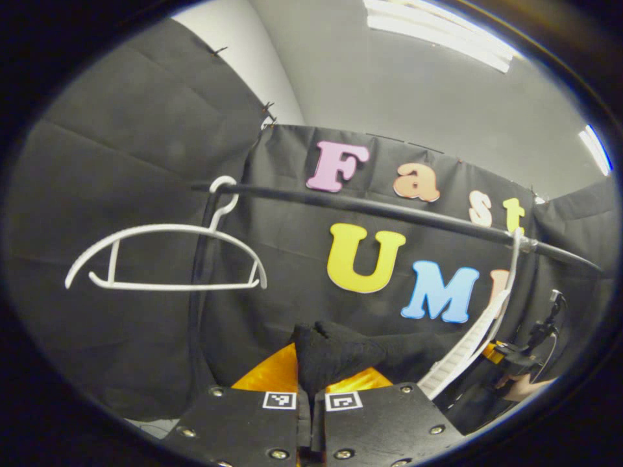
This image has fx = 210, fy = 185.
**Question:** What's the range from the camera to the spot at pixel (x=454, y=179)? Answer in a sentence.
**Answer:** The depth is 98.6 cm.

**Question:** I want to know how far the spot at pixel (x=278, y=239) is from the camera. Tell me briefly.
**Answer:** Estimated at 93.7 cm.

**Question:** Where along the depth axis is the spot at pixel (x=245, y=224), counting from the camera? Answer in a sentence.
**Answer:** Its depth is about 96.5 cm.

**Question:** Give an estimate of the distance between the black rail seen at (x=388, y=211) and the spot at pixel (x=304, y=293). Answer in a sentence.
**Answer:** My estimate is 68.6 cm.

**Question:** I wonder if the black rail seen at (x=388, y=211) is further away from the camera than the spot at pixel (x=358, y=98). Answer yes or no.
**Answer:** No.

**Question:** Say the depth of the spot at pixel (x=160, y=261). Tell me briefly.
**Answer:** Roughly 65.3 cm.

